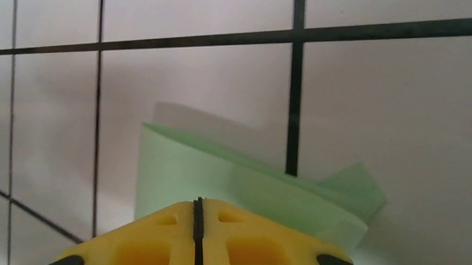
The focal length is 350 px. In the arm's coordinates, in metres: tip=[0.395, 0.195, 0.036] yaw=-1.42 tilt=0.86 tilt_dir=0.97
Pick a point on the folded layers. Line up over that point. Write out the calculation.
Folded layers: at (201, 171)
Spot straight below the gripper: (251, 201)
Offset right in the image ≈ -0.020 m
Offset up in the image ≈ 0.008 m
Image right, in the arm's axes = (cos(yaw), sin(yaw)) = (cos(-1.42), sin(-1.42)) = (0.150, -0.989)
Image up, in the arm's axes = (-sin(yaw), cos(yaw)) = (0.989, 0.150)
Move = offset right × image right + offset up × image up = -0.020 × (0.150, -0.989) + 0.008 × (0.989, 0.150) = (0.005, 0.021) m
Goal = tip + move = (0.395, 0.195) + (0.005, 0.021) = (0.400, 0.216) m
Distance to move = √(0.005² + 0.021²) = 0.022 m
Lined up before moving (within 0.02 m)? 0.022 ≥ 0.02, so no
